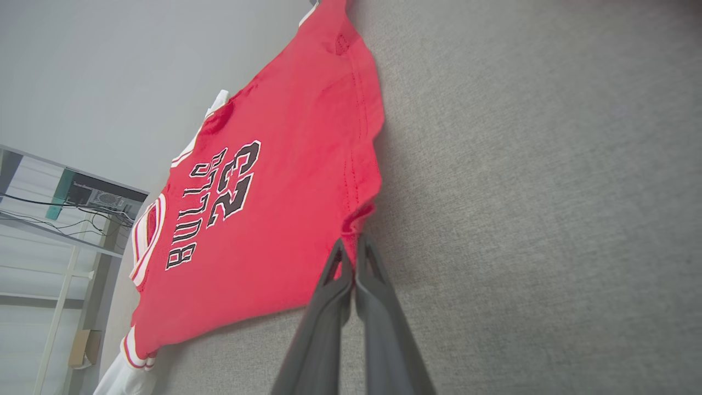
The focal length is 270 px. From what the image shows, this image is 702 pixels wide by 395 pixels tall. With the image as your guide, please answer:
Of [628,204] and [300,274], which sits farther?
[300,274]

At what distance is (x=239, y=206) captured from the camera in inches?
9.51

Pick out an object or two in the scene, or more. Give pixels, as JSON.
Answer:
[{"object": "red hem", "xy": [356, 217]}]

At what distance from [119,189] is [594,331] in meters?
1.47

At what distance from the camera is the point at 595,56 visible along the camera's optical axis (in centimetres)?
11.7

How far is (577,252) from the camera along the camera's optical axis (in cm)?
10.4

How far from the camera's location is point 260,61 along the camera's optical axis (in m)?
0.62

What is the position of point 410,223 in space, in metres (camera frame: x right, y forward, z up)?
(0.033, 0.150, -0.002)

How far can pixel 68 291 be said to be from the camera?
143.7cm

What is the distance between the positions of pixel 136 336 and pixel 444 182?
321 mm

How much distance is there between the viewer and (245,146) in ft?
0.90

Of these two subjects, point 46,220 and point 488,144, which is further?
point 46,220

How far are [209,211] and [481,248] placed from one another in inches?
9.95

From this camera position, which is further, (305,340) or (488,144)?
(488,144)

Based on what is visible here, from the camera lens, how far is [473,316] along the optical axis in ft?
0.39

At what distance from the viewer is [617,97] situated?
10.8 centimetres

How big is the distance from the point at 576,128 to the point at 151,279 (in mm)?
391

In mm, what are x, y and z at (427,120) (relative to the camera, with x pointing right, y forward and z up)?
(47, 163, 60)
